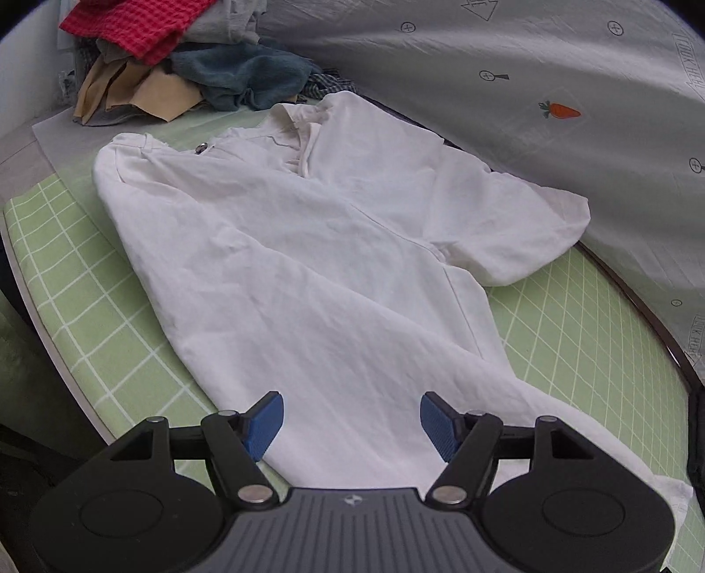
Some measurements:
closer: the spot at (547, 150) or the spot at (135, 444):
The spot at (135, 444).
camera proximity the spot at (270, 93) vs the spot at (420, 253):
The spot at (420, 253).
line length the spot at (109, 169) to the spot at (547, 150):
648 millimetres.
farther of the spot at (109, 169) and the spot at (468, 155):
The spot at (468, 155).
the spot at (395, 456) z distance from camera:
224 millimetres.
